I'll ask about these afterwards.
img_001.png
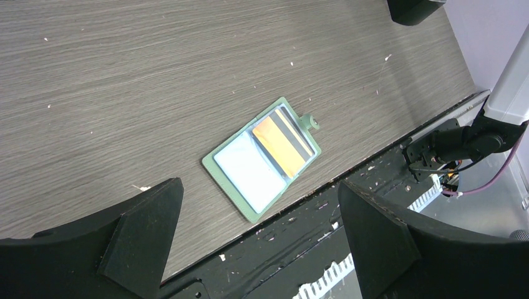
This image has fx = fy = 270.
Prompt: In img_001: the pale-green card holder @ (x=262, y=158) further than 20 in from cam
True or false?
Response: False.

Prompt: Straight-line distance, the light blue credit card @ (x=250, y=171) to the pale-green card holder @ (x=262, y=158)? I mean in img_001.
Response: Roughly 1.0 in.

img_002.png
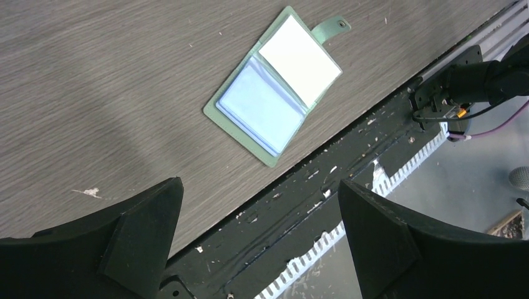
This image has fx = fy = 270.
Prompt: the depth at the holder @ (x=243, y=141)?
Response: Roughly 11.7 in.

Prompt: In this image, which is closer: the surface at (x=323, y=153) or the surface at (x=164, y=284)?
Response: The surface at (x=164, y=284).

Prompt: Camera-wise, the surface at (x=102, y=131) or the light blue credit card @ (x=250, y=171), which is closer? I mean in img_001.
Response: The surface at (x=102, y=131).

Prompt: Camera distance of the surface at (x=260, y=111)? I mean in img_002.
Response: Roughly 11.7 in.

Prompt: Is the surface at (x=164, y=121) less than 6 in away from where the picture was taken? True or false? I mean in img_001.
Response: False.

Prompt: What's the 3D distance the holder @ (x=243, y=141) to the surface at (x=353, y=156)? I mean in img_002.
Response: Roughly 6.7 in.

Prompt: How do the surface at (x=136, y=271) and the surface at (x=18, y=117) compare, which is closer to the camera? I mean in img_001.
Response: The surface at (x=136, y=271).

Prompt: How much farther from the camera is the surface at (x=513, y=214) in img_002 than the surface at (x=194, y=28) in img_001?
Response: 10.1 in.

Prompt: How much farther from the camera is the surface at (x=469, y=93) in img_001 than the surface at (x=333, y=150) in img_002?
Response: 11.3 in.

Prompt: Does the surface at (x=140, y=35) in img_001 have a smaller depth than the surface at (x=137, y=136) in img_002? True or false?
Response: False.

